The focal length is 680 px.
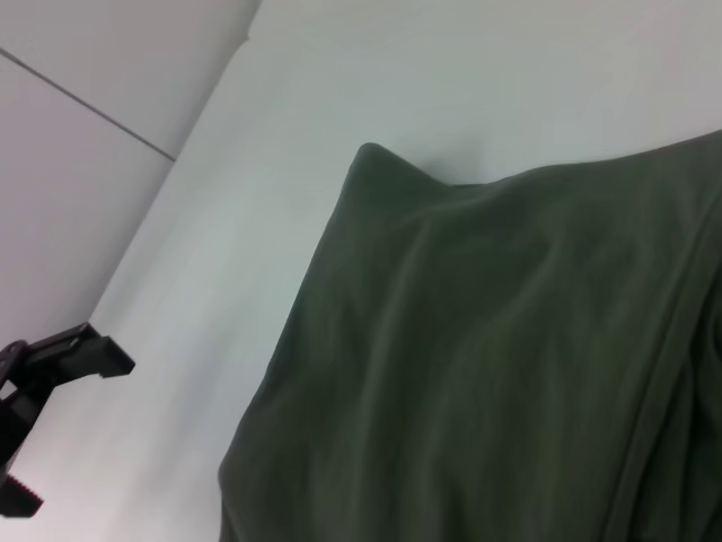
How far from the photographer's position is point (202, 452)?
1.523 feet

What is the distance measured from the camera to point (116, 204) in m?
0.78

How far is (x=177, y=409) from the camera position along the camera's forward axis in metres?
0.52

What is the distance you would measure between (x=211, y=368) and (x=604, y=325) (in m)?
0.33

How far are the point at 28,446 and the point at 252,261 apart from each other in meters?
0.36

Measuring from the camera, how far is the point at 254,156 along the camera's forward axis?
24.83 inches

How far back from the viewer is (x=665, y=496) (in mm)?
225

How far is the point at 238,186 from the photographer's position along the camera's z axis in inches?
24.63

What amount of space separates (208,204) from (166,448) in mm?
248

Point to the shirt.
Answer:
(509, 361)

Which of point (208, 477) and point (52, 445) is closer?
point (208, 477)

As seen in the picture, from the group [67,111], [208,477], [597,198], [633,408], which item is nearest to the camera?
[633,408]

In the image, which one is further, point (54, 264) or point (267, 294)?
point (54, 264)

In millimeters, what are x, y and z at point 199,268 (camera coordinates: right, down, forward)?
(-149, -5, 606)

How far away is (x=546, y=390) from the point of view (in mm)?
253

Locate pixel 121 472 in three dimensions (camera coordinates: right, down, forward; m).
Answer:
(-0.193, 0.156, 0.541)

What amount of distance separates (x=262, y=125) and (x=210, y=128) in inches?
4.87

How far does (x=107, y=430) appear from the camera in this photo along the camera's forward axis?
1.937 feet
